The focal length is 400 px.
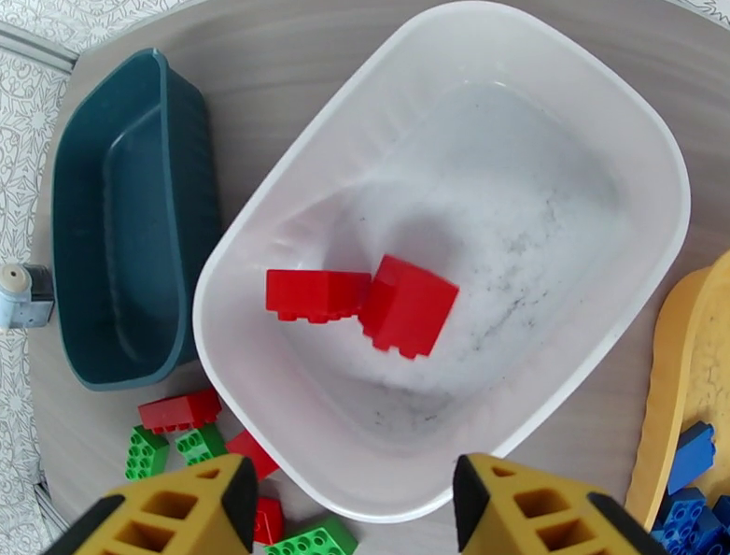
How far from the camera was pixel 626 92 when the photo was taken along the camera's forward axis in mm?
125

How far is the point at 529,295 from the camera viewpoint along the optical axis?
192 millimetres

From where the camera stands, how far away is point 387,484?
183 millimetres

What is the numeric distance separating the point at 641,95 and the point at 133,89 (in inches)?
14.91

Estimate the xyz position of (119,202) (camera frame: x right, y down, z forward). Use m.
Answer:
(-0.222, -0.069, 0.299)

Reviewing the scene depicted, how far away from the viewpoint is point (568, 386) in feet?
0.428

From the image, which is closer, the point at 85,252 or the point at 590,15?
the point at 590,15

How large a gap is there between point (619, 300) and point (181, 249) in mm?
214

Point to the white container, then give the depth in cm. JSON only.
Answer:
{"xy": [513, 179], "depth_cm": 19.6}

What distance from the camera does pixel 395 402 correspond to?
220 mm

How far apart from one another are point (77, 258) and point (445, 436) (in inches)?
12.58

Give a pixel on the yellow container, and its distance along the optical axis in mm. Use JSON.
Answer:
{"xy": [677, 366], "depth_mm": 127}

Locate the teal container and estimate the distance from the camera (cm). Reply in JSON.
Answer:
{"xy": [131, 225], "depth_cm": 29.1}

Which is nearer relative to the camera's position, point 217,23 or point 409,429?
point 409,429

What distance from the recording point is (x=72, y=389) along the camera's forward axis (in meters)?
0.336

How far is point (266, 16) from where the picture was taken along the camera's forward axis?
0.852 ft

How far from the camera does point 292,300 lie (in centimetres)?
17.4

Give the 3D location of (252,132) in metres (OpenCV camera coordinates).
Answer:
(-0.079, -0.103, 0.257)

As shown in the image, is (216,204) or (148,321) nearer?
(216,204)

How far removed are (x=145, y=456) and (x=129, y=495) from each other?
265 mm
